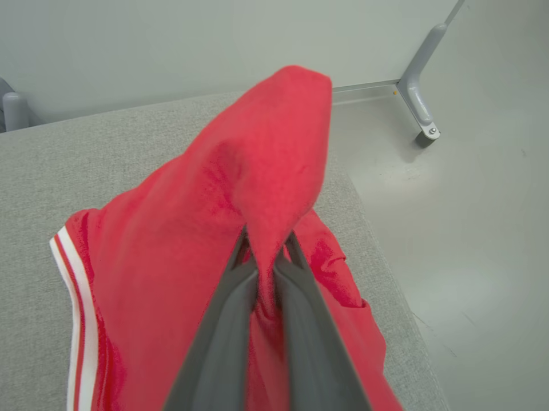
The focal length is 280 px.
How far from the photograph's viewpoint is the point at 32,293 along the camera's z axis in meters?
0.204

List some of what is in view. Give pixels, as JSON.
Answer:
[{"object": "garment", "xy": [210, 217]}]

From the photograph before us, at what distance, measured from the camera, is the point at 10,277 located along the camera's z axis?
0.205 metres

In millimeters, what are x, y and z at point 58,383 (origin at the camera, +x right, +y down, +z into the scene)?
(-151, 125, 180)

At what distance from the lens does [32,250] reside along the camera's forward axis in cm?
21.6

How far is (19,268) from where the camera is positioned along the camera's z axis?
209mm

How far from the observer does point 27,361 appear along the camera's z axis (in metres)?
0.184

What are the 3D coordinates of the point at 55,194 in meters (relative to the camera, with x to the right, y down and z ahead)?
(-0.192, -0.009, 0.230)

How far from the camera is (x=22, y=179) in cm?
23.2

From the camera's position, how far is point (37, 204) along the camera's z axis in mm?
226

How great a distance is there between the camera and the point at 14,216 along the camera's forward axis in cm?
22.2
